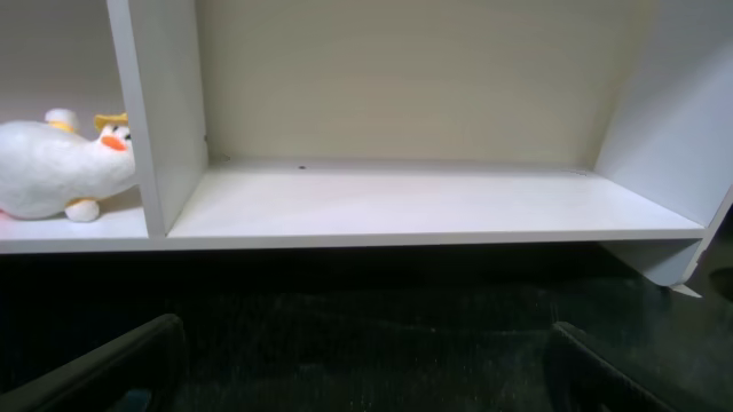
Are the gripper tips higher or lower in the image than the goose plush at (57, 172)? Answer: lower
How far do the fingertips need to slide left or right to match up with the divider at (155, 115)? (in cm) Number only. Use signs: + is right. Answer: -15.7
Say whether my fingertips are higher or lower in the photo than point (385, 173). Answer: lower
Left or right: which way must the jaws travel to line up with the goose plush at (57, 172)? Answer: left
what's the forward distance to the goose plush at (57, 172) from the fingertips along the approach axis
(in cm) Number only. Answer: 18.2
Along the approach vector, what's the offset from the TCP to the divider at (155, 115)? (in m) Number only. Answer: 0.197
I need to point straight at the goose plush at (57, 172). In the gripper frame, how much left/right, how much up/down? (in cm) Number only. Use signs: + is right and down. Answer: [-23.5, 3.4]
